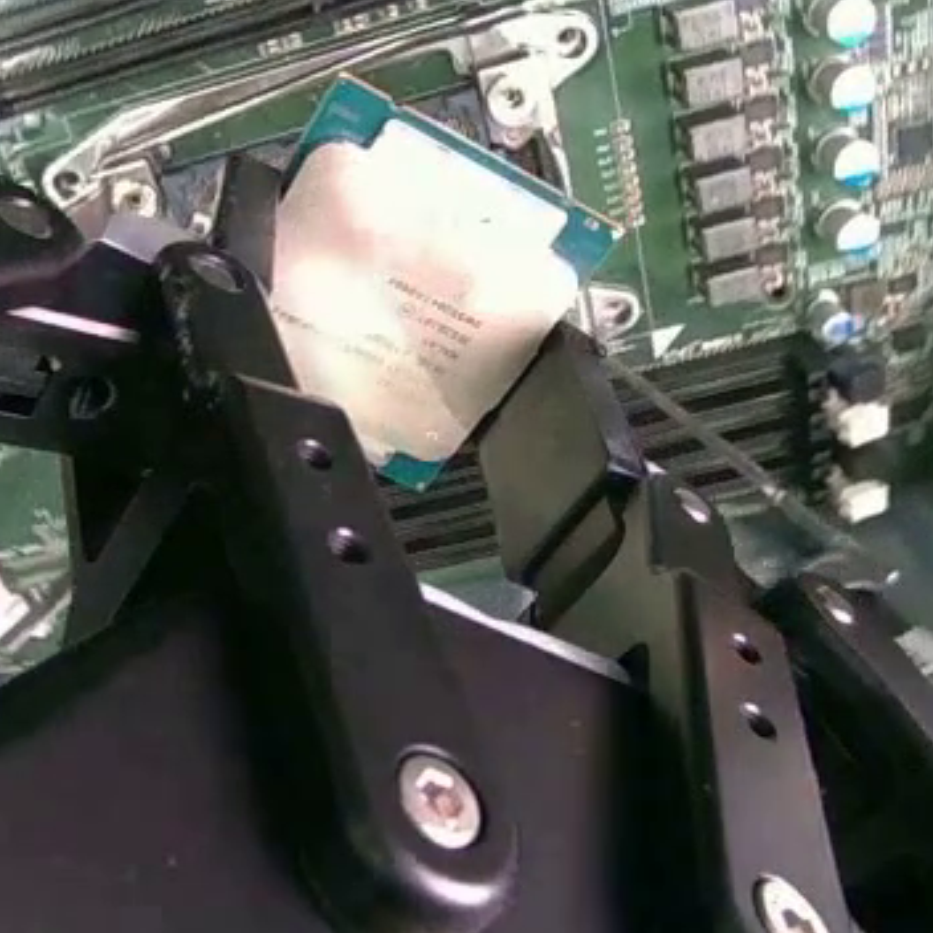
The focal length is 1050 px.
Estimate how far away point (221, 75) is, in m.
0.184
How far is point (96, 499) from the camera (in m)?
0.108
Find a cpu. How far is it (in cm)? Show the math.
Pixel: (417, 287)
Edge pixels: (276, 219), (526, 365)
Apparent size = sqrt((526 - 276)^2 + (365 - 219)^2) = 290 px
Physical size: about 4.1 cm
Distance = focal length * physical size / apparent size = 1050 * 4.1 / 290 = 14.8 cm
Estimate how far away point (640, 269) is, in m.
0.206
